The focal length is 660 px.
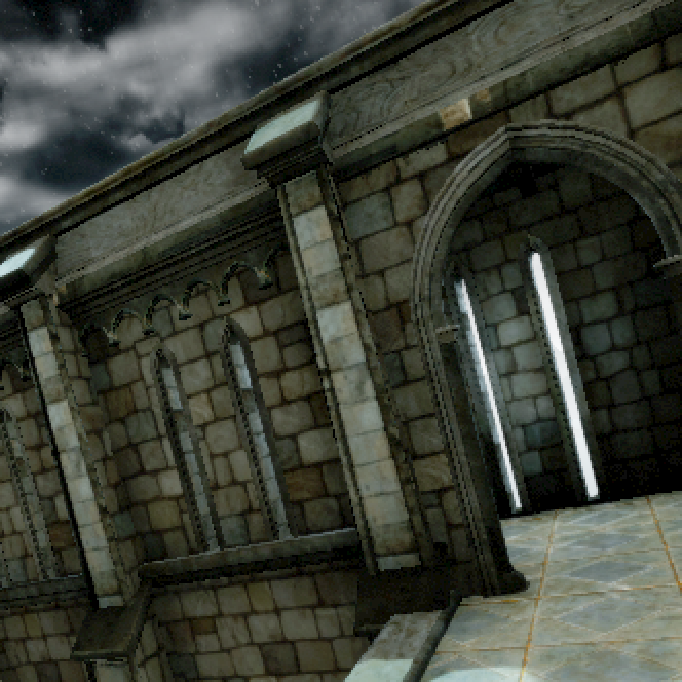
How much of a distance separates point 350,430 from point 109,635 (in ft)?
12.6

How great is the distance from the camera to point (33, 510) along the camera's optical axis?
27.7 ft

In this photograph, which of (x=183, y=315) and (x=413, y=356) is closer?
(x=413, y=356)

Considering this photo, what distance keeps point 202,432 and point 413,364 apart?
8.59ft

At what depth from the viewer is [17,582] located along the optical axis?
27.7ft

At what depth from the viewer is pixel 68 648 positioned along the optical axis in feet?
26.4

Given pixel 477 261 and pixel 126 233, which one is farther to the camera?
pixel 477 261

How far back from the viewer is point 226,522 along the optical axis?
288 inches

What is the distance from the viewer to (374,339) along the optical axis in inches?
253

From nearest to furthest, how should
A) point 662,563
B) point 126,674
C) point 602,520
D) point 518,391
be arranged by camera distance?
point 662,563 → point 126,674 → point 602,520 → point 518,391

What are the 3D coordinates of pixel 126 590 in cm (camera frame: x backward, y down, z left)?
(-727, 299, 257)

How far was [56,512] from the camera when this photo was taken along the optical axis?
8.17 meters

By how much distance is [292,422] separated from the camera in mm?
7054

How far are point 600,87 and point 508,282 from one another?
3.61 metres

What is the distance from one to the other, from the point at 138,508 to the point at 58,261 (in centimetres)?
322

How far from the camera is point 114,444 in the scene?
7845mm

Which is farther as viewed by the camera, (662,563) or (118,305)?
(118,305)

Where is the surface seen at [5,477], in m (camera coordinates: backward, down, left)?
(-8.47, 1.88, 4.70)

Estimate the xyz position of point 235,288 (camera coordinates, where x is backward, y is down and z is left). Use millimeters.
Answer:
(-7307, -539, 1186)

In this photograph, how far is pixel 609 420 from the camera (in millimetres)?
8923

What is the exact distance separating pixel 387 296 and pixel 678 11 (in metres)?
2.92

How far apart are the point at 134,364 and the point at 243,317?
1.58 meters

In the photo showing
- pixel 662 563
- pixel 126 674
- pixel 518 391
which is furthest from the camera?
pixel 518 391
